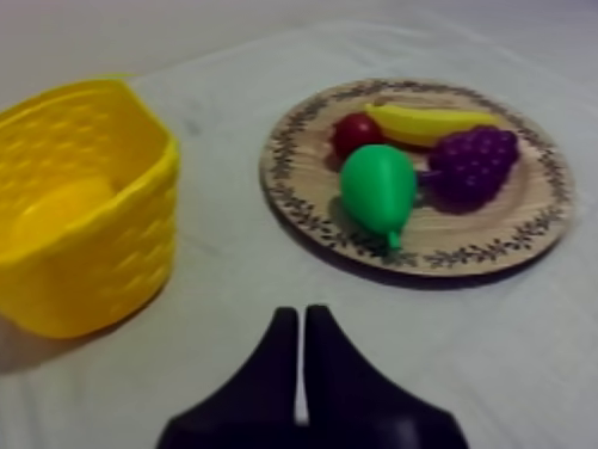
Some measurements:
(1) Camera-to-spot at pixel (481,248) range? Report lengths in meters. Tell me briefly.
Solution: Approximately 0.361 m.
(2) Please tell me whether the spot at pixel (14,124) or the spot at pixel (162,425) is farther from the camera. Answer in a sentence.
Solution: The spot at pixel (14,124) lies farther out.
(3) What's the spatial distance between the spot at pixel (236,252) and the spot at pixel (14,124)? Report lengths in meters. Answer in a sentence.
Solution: They're about 0.264 m apart.
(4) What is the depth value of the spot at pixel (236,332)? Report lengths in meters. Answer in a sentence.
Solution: The camera is 0.329 m from the spot at pixel (236,332).
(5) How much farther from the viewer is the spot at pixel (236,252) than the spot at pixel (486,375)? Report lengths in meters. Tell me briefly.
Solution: 0.096 m behind.
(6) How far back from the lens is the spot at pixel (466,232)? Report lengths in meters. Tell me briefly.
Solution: 0.381 m.
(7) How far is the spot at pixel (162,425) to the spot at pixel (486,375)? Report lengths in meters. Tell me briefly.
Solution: 0.223 m or so.
